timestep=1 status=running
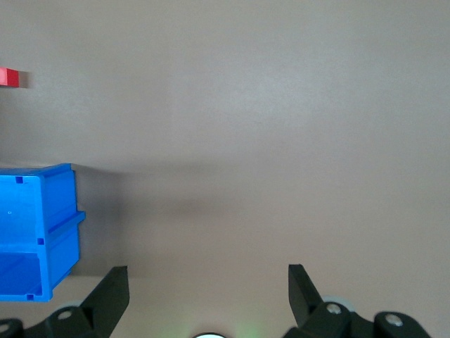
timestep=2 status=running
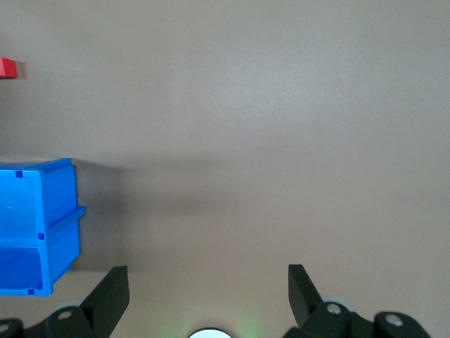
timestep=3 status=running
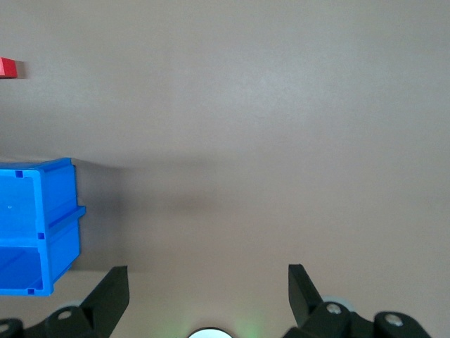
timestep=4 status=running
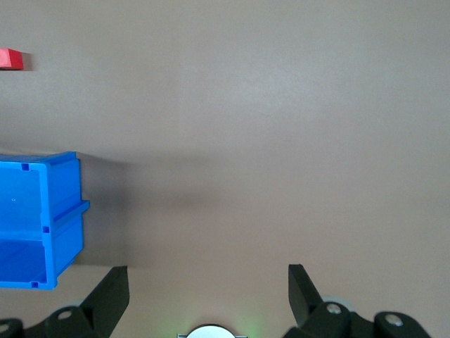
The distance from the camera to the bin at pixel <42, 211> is 19.0 in.
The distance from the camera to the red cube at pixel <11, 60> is 21.4 in.
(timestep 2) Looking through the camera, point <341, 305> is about 4.0 in away.
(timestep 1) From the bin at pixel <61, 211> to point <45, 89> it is 10.7 in.
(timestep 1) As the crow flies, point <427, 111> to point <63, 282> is 37.8 in.
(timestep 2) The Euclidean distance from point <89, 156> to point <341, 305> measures 25.0 in.
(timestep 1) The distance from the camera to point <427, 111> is 23.9 in.
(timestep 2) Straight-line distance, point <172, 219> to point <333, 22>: 22.0 in.
